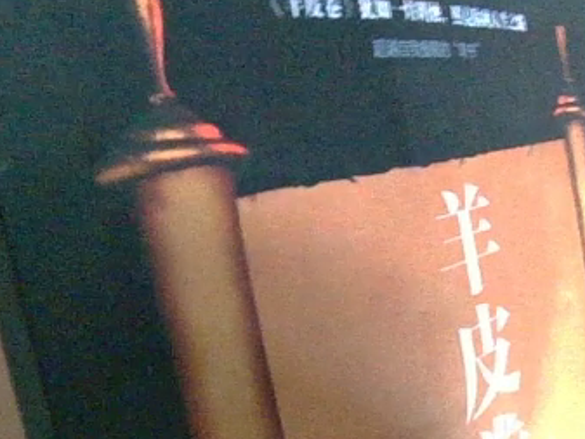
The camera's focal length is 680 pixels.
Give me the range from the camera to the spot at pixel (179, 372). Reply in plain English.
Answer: It's about 6.2 cm away.
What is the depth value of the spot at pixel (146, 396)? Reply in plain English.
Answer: The spot at pixel (146, 396) sits about 5.9 cm away.
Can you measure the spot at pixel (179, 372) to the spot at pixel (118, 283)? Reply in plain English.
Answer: It comes to 1.0 cm.
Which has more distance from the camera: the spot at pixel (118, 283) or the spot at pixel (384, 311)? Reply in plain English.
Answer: It's the spot at pixel (384, 311).
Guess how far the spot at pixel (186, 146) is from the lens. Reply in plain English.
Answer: I'd estimate 6.5 cm.
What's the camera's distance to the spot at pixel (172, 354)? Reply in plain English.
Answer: About 6.2 cm.
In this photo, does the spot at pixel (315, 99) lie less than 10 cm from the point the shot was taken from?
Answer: Yes.
